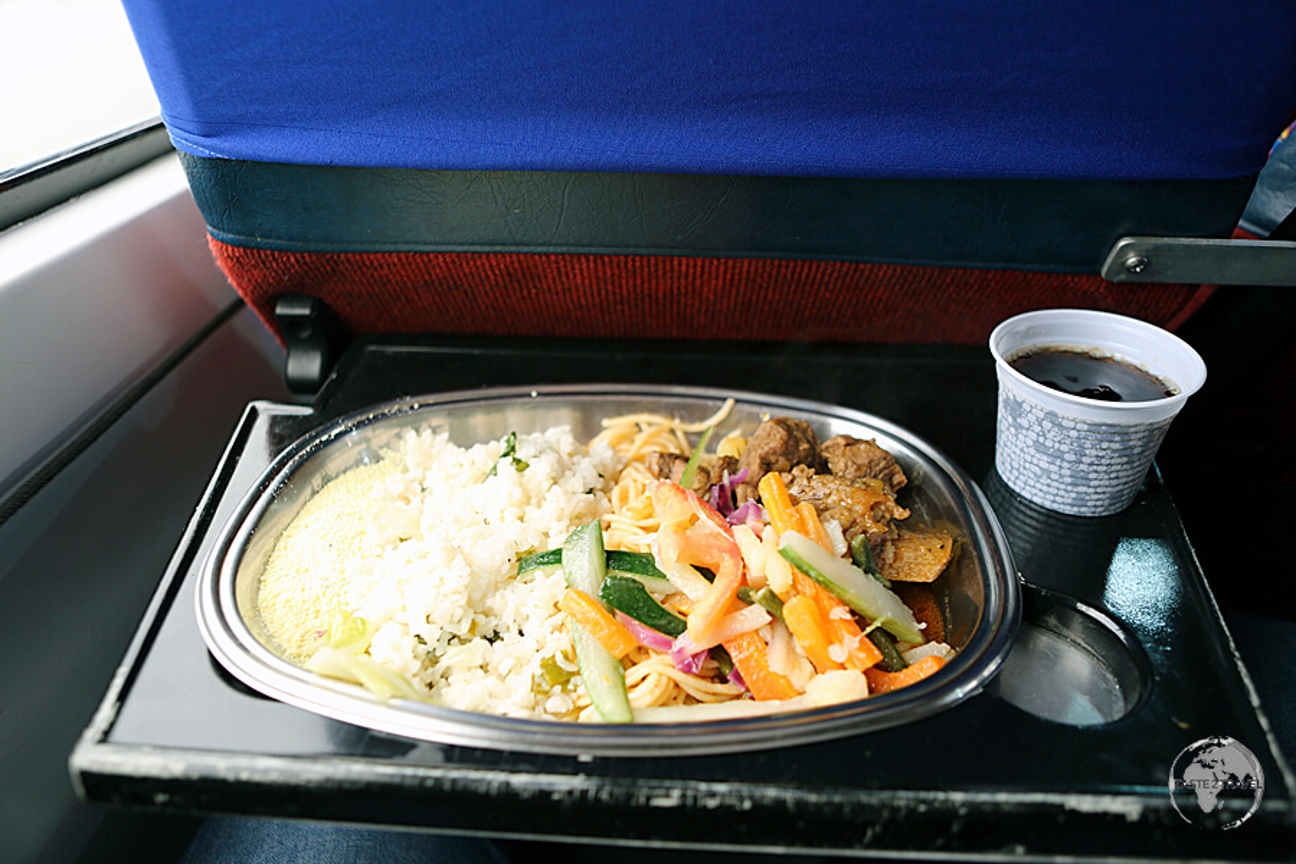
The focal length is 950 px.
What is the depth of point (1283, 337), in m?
0.389
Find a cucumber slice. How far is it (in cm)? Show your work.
Location: (851, 586)
Edge pixels: (782, 536), (925, 640)
Size in the image = sqrt((925 - 782)^2 + (640 - 536)^2) = 177 px
Real size: about 5.4 cm
Distance = focal length * real size / size in the image = 950 * 5.4 / 177 = 29.0 cm
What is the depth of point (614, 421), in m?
0.383
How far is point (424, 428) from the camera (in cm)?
37.4
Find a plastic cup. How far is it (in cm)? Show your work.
Location: (1085, 428)
Edge pixels: (1036, 503), (1136, 321)
Size in the image = sqrt((1136 - 1036)^2 + (503 - 321)^2) = 208 px
Real size: about 7.0 cm
Distance = focal length * real size / size in the image = 950 * 7.0 / 208 = 32.0 cm
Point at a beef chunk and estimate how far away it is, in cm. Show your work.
Location: (848, 503)
Edge pixels: (788, 478), (905, 517)
Size in the image = sqrt((905 - 788)^2 + (517 - 478)^2) = 123 px
Real size: about 4.3 cm
Distance = focal length * real size / size in the image = 950 * 4.3 / 123 = 33.2 cm
